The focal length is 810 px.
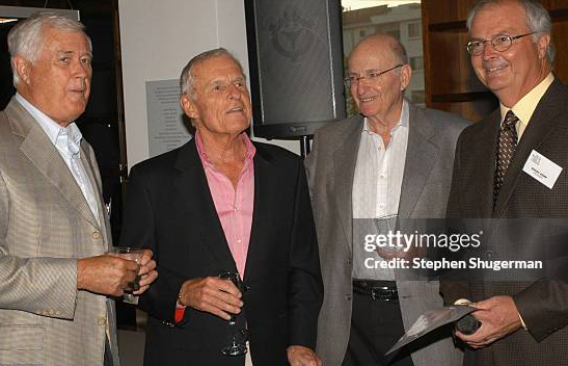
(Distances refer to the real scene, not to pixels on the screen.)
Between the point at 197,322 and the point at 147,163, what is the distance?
65cm

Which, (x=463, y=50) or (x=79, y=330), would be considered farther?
(x=463, y=50)

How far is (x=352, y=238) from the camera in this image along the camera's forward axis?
3329mm

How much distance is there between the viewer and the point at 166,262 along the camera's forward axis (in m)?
3.04

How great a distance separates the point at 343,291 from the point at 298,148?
7.25 feet

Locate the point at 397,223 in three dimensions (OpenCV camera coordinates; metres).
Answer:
(0.45, 0.16, 3.22)

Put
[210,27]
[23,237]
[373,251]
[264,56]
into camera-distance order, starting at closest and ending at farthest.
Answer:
1. [23,237]
2. [373,251]
3. [264,56]
4. [210,27]

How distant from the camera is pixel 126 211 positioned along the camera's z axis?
3110mm

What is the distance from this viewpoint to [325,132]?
3.61 m

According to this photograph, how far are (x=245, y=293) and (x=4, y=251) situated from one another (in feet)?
2.85

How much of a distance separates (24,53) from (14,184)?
0.50 meters

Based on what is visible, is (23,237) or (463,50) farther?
(463,50)

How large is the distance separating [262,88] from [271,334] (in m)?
1.81

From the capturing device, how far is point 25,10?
6.41m

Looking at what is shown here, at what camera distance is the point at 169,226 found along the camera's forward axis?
3044 mm

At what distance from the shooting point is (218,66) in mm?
3106

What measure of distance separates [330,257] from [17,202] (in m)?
1.31

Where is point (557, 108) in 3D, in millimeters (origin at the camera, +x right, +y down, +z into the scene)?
(916, -249, 2694)

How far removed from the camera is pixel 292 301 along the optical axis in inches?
121

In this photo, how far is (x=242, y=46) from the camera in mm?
5420

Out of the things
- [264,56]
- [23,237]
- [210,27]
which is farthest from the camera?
[210,27]

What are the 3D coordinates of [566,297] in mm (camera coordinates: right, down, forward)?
(900, 366, 2561)

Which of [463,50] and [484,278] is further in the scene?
[463,50]
